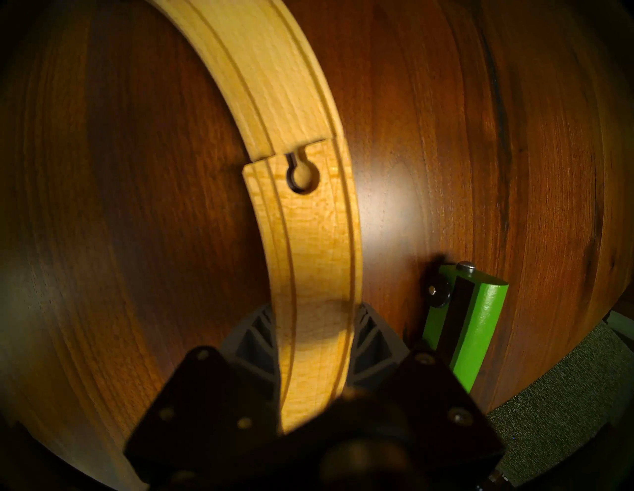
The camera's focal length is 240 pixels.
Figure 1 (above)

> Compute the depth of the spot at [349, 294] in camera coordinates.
111 millimeters.
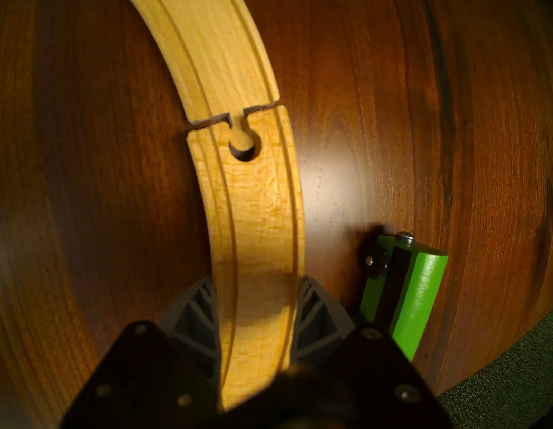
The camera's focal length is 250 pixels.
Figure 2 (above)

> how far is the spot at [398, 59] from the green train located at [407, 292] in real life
123 millimeters.
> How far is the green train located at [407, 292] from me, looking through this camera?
115 millimeters.
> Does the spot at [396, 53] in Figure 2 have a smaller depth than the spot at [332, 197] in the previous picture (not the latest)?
Nope.
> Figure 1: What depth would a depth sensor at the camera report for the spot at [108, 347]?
106 millimeters.
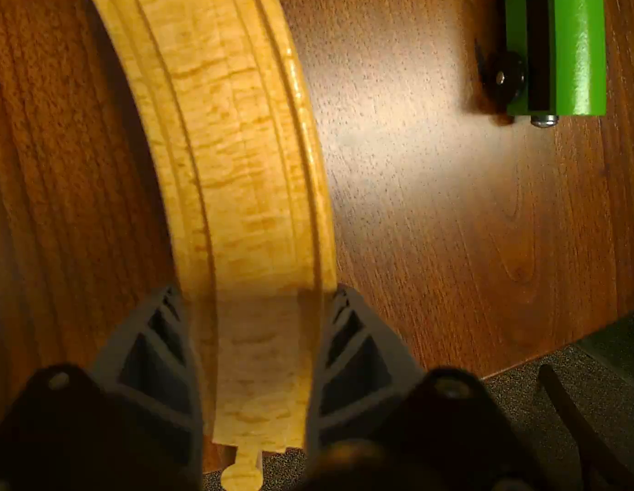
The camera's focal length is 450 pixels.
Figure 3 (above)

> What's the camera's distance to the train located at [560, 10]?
137 millimeters.
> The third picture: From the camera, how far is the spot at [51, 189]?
155 millimeters.
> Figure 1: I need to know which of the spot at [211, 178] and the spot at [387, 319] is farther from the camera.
The spot at [387, 319].
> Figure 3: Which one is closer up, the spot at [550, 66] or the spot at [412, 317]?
The spot at [550, 66].
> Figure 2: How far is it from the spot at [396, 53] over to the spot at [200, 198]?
132 millimeters.
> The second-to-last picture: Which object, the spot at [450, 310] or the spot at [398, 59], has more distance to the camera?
The spot at [450, 310].
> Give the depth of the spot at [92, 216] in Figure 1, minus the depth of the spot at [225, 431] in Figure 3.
-36 millimeters.
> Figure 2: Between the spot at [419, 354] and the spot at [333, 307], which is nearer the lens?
The spot at [333, 307].
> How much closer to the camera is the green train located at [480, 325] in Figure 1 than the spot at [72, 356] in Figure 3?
66 millimeters.
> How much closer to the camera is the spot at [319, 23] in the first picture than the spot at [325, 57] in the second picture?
22 millimeters.
